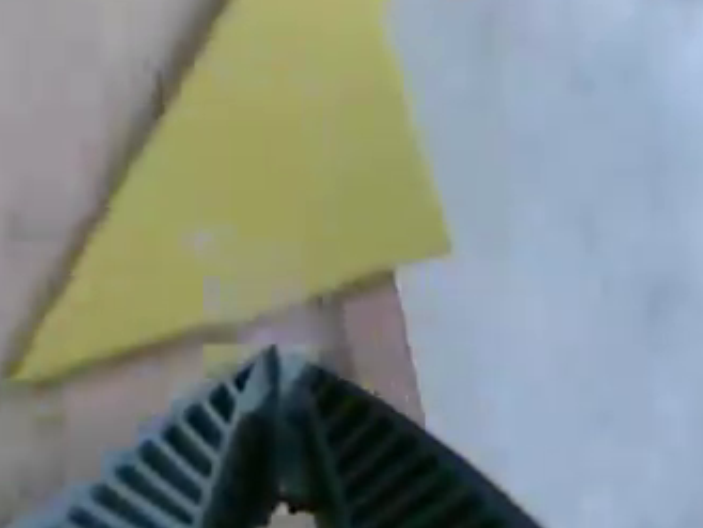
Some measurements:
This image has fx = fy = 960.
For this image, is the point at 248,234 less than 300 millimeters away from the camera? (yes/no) yes
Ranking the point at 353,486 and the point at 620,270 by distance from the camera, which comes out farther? Probably the point at 620,270.
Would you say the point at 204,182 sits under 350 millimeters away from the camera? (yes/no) yes
